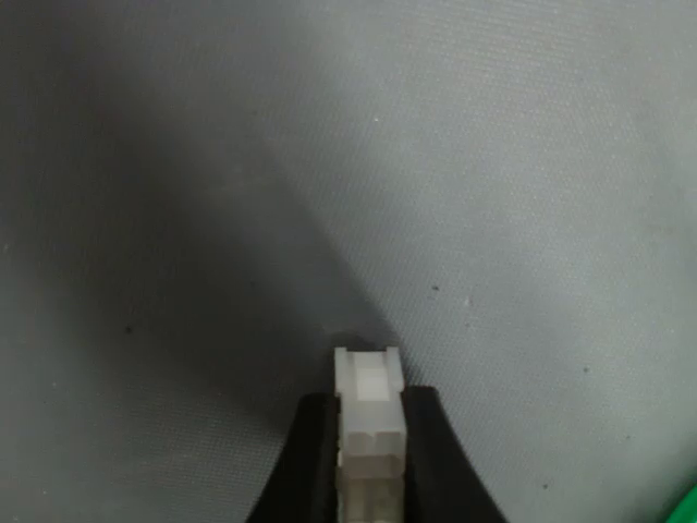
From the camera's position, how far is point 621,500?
131 millimetres

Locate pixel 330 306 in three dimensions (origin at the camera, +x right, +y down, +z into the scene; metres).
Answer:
(-0.003, 0.008, 0.121)

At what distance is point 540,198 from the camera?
11.4 cm

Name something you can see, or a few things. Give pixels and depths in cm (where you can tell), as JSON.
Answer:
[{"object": "lid", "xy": [686, 510]}, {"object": "white terminal", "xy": [367, 390], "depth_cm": 11.1}]

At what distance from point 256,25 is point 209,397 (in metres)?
0.07

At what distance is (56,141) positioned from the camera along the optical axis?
0.11m

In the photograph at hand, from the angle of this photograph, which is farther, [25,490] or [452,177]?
[25,490]

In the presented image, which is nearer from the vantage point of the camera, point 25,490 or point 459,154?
point 459,154

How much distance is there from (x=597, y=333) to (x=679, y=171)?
0.03 m

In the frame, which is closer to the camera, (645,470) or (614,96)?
(614,96)

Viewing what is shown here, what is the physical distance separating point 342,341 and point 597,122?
5.8 cm

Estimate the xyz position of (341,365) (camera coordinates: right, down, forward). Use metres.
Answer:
(-0.001, 0.019, 0.117)

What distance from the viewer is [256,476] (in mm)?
134

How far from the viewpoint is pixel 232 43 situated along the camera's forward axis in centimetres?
10.8

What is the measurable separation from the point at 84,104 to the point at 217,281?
37mm

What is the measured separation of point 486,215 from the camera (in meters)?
0.12

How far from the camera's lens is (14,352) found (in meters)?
0.13

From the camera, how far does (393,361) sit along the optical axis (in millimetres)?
118
